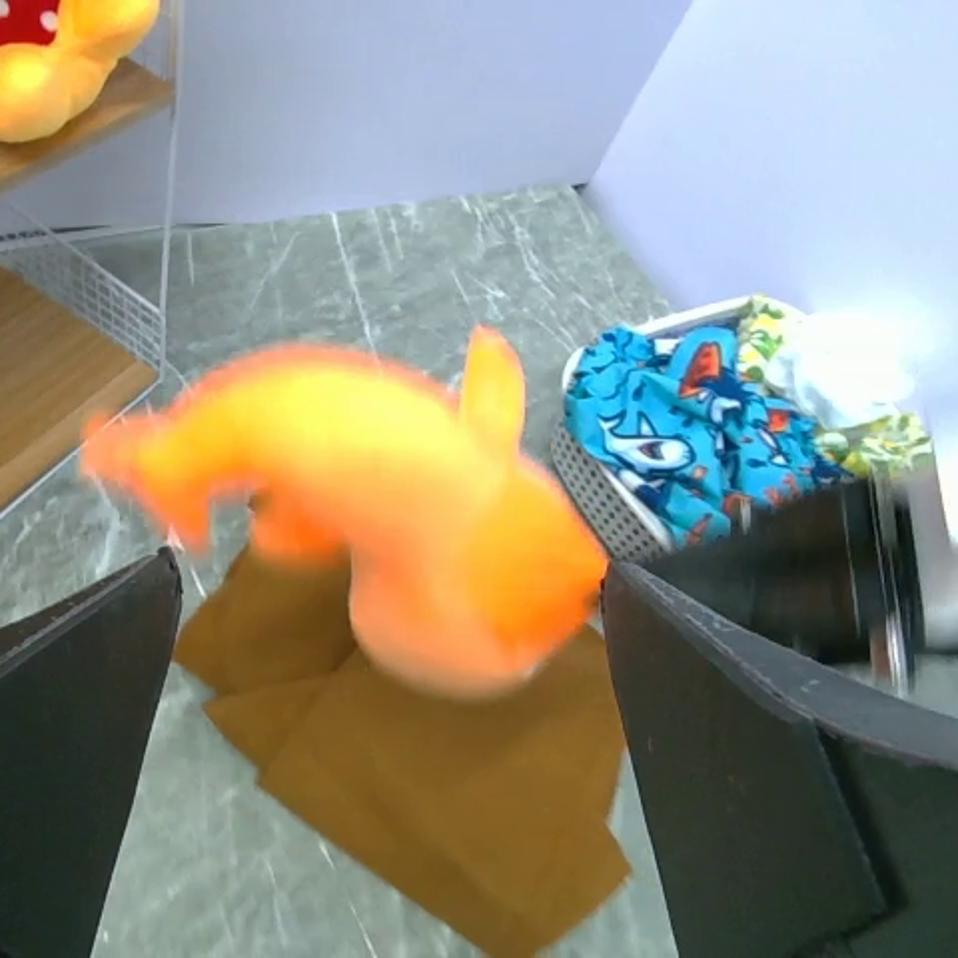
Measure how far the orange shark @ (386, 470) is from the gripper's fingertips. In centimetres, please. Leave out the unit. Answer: 12.1
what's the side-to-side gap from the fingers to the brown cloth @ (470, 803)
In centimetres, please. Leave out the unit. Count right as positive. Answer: 3.4
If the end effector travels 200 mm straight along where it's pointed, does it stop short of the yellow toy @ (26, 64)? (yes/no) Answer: yes
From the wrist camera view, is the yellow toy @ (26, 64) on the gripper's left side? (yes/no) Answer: yes
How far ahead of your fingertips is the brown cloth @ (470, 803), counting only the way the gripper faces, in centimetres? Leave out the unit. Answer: 6.6
